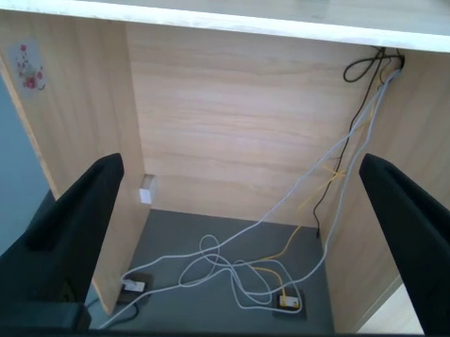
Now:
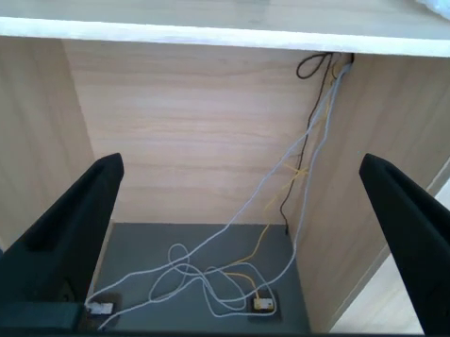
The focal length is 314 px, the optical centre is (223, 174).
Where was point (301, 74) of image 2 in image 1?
[348, 77]
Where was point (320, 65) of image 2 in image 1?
[368, 69]
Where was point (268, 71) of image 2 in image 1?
[315, 72]
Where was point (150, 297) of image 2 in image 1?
[180, 282]
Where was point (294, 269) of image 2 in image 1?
[323, 271]
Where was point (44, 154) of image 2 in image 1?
[102, 133]
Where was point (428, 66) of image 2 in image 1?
out of view
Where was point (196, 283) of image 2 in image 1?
[225, 274]
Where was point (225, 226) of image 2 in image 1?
[256, 222]
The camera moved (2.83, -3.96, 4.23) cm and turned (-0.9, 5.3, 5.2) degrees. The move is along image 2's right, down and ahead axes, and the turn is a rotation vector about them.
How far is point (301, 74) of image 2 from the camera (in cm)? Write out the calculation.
Match in image 1: (348, 77)
Lens distortion: small
Without the rotation = (348, 77) rotated by (0.9, -5.3, -5.2) degrees = (307, 65)
Shift in y = 65 − 74 = -9 px, too small to triangulate
Depth by eye ≈ 91.4 cm
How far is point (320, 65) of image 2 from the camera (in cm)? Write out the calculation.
Match in image 1: (368, 69)
Lens distortion: small
Without the rotation = (368, 69) rotated by (0.9, -5.3, -5.2) degrees = (325, 56)
Shift in y = 56 − 65 = -9 px, too small to triangulate
Depth by eye ≈ 90.1 cm
